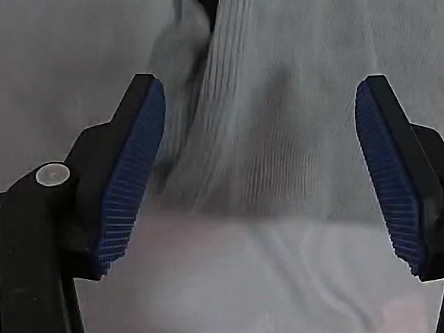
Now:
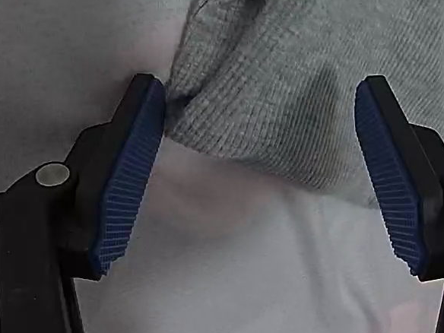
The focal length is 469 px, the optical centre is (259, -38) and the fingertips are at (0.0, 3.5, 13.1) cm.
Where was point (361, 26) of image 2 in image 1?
[286, 79]
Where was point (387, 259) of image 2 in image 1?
[376, 261]
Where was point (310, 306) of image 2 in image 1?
[296, 309]
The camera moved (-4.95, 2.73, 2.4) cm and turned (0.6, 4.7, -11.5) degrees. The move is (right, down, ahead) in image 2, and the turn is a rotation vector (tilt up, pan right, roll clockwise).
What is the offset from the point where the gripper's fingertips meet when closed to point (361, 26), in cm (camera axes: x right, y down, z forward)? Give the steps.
In image 1: (286, 79)
Lens distortion: small
Without the rotation = (286, 79) rotated by (-0.6, -4.7, 11.5) degrees = (223, 83)
Disparity in x = 223 - 361 = -138 px
Pixels from centre = 223 - 259 = -36 px
Depth = (focal length × move right - pixels from centre × move ahead) / disparity = (469 × (-4.95) - (-36) × 2.4) / (-138) = (-2321.55 - (-86.4)) / (-138) = -2235.15 / (-138) = 16.2 cm
Right of the camera = (x - centre x) × depth / focal length = (361 - 259) × 16.2 / 469 = 3.5 cm
Down from the camera = (y - centre y) × depth / focal length = (26 - (-38)) × 16.2 / 469 = 2.2 cm
Offset = (right, down, depth) - fingertips = (3.5, 2.2, 16.2) - (0.0, 3.5, 13.1) = (3.5, -1.3, 3.1) cm
Is that point where the fingertips would close? no
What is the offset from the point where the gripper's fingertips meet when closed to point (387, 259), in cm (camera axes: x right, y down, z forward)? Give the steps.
In image 1: (376, 261)
Lens distortion: too large to triangulate
Depth ≈ 16.5 cm
Right of the camera ≈ 5.5 cm
Down from the camera ≈ 12.6 cm
Offset = (right, down, depth) - fingertips = (5.5, 12.6, 16.5) - (0.0, 3.5, 13.1) = (5.5, 9.1, 3.4) cm
Is that point where the fingertips would close? no
